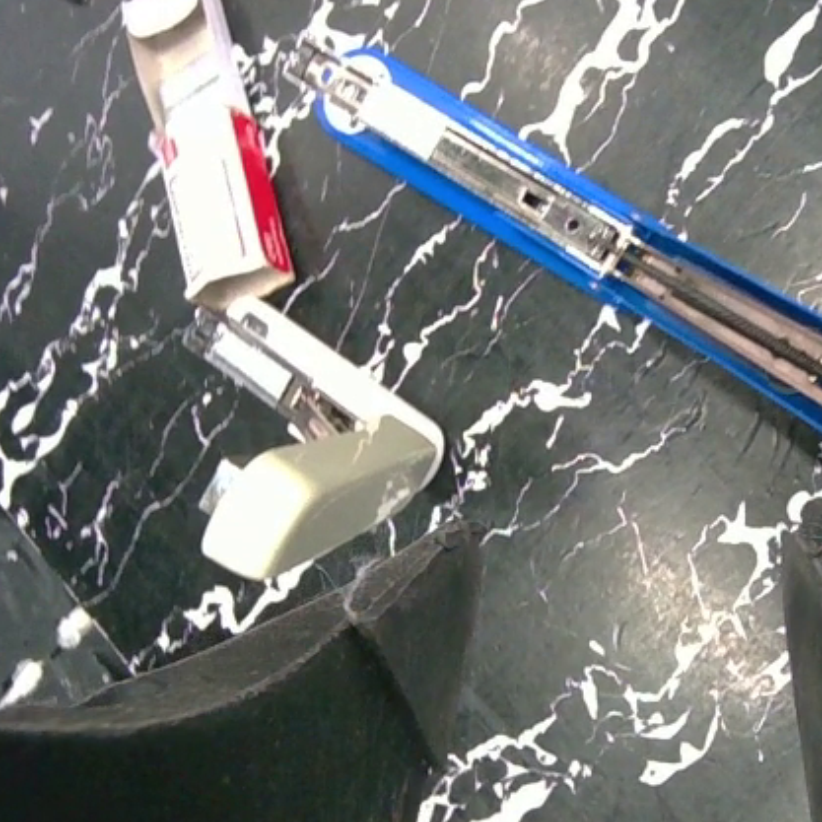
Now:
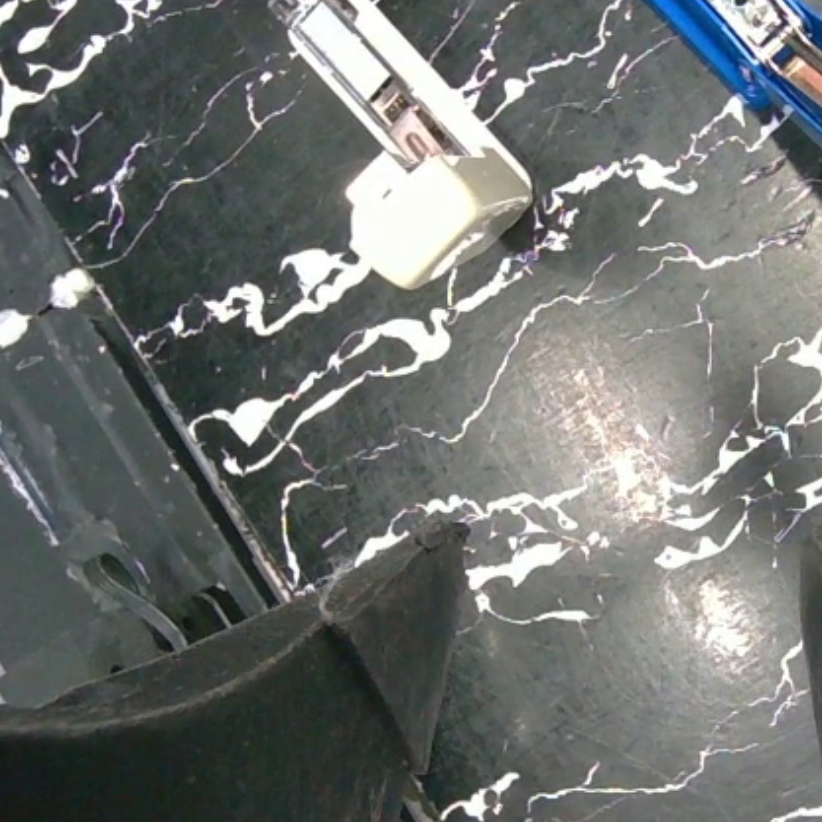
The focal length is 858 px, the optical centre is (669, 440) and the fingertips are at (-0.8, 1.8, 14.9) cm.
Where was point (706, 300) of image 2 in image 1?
[626, 502]
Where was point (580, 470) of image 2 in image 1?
[546, 699]
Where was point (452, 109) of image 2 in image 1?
[356, 387]
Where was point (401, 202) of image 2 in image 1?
[238, 499]
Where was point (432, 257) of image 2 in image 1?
[278, 546]
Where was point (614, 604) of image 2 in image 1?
out of view
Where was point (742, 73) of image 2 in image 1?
[596, 288]
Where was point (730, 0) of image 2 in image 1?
[564, 229]
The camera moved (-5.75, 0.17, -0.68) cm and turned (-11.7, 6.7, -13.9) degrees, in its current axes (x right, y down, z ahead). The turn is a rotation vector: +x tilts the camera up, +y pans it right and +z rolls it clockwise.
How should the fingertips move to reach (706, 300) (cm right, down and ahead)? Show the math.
Same point in image 1: (626, 502)
Lens distortion: small
Without the rotation = (626, 502) rotated by (11.7, -6.7, 13.9) degrees = (532, 302)
Shift in x = 532 - 706 = -174 px
Pixels from centre = 532 - 669 = -137 px
Depth = (focal length × move right - pixels from centre × move ahead) / shift = (858 × (-5.75) - (-137) × (-0.68)) / (-174) = (-4933.5 - 93.16) / (-174) = -5026.66 / (-174) = 28.9 cm
Right of the camera = (x - centre x) × depth / focal length = (706 - 669) × 28.9 / 858 = 1.2 cm
Down from the camera = (y - centre y) × depth / focal length = (300 - 440) × 28.9 / 858 = -4.7 cm
Offset = (right, down, depth) - fingertips = (1.2, -4.7, 28.9) - (-0.8, 1.8, 14.9) = (2.0, -6.5, 14.0) cm
Is that point where the fingertips would close? no
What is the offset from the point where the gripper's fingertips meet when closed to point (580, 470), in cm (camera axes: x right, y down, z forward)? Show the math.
Same point in image 1: (546, 699)
Lens distortion: small
Without the rotation = (546, 699) rotated by (11.7, -6.7, 13.9) degrees = (411, 474)
Shift in x = 411 - 580 = -169 px
Pixels from centre = 411 - 669 = -258 px
Depth = (focal length × move right - pixels from centre × move ahead) / shift = (858 × (-5.75) - (-258) × (-0.68)) / (-169) = (-4933.5 - 175.44) / (-169) = -5108.94 / (-169) = 30.2 cm
Right of the camera = (x - centre x) × depth / focal length = (580 - 669) × 30.2 / 858 = -3.1 cm
Down from the camera = (y - centre y) × depth / focal length = (470 - 440) × 30.2 / 858 = 1.1 cm
Offset = (right, down, depth) - fingertips = (-3.1, 1.1, 30.2) - (-0.8, 1.8, 14.9) = (-2.3, -0.7, 15.3) cm
Is that point where the fingertips would close? no
